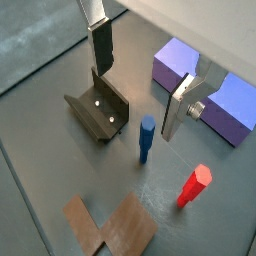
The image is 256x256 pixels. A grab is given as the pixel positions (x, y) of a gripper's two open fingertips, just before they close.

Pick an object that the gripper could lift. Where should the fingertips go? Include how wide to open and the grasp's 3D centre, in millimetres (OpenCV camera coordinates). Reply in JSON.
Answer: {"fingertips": [[133, 132], [159, 139]], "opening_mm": 43, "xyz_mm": [35, 11, 261]}

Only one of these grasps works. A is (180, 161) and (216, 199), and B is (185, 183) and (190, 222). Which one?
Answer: A

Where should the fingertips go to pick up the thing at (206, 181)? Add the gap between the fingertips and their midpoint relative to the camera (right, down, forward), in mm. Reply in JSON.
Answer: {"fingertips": [[183, 170], [206, 201]], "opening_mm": 43, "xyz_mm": [101, 63, 227]}

